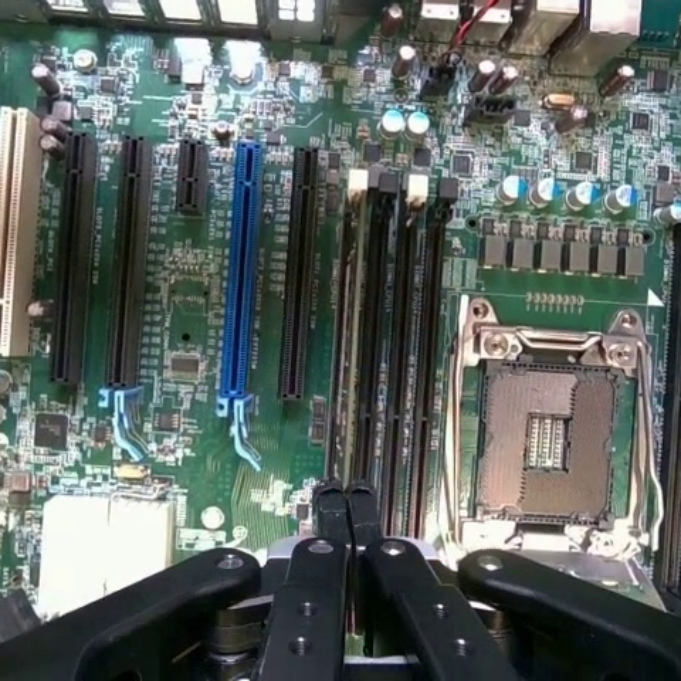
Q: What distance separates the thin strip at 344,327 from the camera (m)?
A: 0.204 m
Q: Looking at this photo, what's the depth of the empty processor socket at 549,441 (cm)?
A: 20.5 cm
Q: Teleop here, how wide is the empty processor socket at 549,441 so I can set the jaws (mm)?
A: 47 mm
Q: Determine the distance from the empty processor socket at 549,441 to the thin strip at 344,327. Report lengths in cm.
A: 8.7 cm
